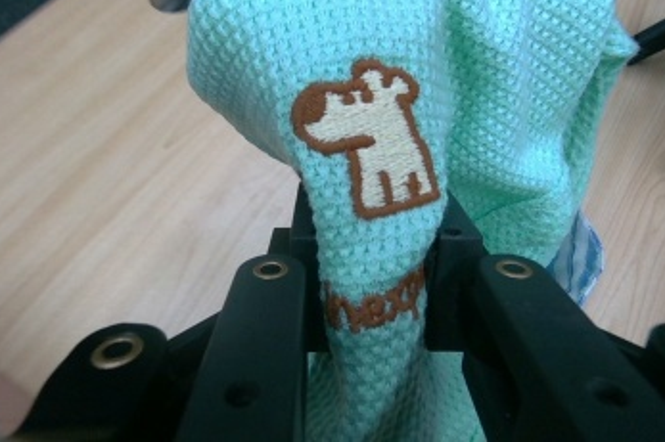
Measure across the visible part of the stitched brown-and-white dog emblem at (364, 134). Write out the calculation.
Real size ≈ 2.4 cm
Opposite edges: (348, 82), (388, 213)
Apparent size = √((388 - 348)² + (213 - 82)²) = 137 px
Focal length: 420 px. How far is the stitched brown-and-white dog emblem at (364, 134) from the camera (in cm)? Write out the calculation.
Distance from the camera = focal length · real size / apparent size = 420 · 2.4 / 137 = 7.4 cm
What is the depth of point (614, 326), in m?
0.233
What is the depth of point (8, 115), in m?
0.288
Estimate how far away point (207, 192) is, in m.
0.265
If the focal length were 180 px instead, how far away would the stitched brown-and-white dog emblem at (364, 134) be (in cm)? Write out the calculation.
Distance from the camera = focal length · real size / apparent size = 180 · 2.4 / 137 = 3.2 cm
